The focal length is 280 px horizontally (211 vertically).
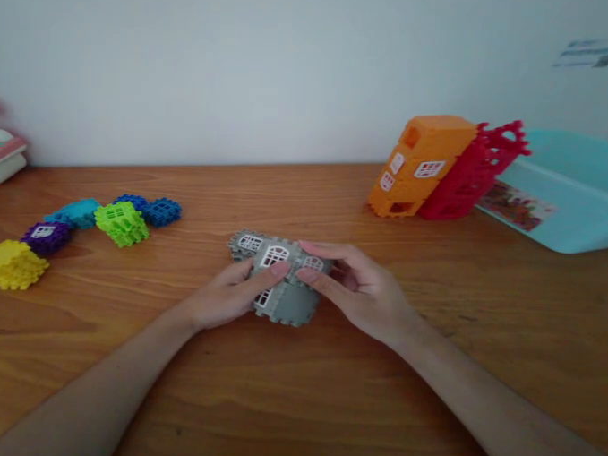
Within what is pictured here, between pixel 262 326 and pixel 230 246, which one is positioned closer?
pixel 262 326

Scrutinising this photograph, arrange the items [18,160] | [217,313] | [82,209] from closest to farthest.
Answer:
[217,313] < [82,209] < [18,160]

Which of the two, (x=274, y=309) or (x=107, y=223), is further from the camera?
(x=107, y=223)

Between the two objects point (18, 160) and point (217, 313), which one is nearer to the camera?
point (217, 313)

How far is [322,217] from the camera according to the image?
19.43 inches

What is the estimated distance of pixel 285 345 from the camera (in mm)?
319

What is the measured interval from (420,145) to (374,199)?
5.67 inches

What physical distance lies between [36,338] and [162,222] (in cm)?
24.4

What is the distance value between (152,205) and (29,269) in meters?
0.205

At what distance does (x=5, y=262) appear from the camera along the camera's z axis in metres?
0.252

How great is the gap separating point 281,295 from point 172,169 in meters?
0.439

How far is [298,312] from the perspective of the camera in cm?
29.8

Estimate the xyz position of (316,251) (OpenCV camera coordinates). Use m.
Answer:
(0.009, 0.028, 0.286)

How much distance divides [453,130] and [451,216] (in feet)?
0.631

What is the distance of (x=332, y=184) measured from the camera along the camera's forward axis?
562 millimetres

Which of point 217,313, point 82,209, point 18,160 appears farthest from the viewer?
point 18,160

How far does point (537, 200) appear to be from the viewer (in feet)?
1.578

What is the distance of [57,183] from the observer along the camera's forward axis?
45.9 cm

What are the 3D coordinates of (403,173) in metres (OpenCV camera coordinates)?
(0.127, -0.099, 0.429)

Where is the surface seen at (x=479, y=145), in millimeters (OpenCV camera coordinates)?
(195, -130, 393)

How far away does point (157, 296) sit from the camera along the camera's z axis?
32.1 centimetres

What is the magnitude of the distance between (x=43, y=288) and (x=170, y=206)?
0.232m

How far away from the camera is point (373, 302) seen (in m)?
0.290
